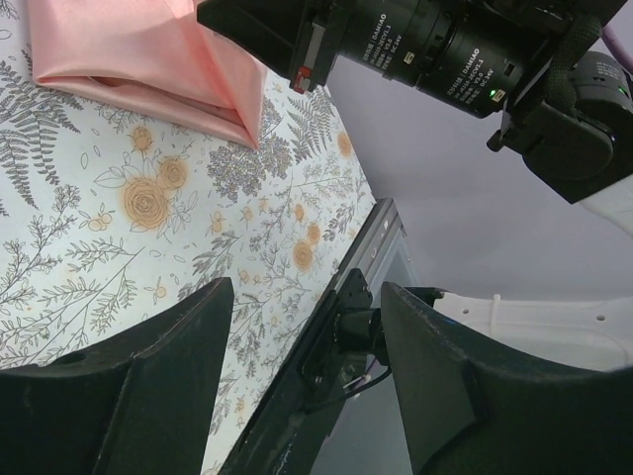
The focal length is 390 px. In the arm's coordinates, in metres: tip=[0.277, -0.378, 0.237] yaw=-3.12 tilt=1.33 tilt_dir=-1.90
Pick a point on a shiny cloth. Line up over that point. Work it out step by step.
Shiny cloth: at (141, 56)
Going straight down, the gripper lands at: (61, 312)
Offset right in the image ≈ 0.018 m
Offset up in the image ≈ 0.215 m
Image right, in the arm's axes = (cos(yaw), sin(yaw)) = (cos(-3.12), sin(-3.12)) = (-1.000, -0.022)
Image up, in the arm's axes = (-sin(yaw), cos(yaw)) = (0.022, -1.000)
Move = offset right × image right + offset up × image up = 0.018 × (-1.000, -0.022) + 0.215 × (0.022, -1.000) = (-0.013, -0.215) m
New position = tip + move = (0.277, -0.378) + (-0.013, -0.215) = (0.264, -0.593) m
Length of the move = √((-0.013)² + (-0.215)²) = 0.215 m
Lined up before the move (within 0.02 m)? 0.215 ≥ 0.02, so no
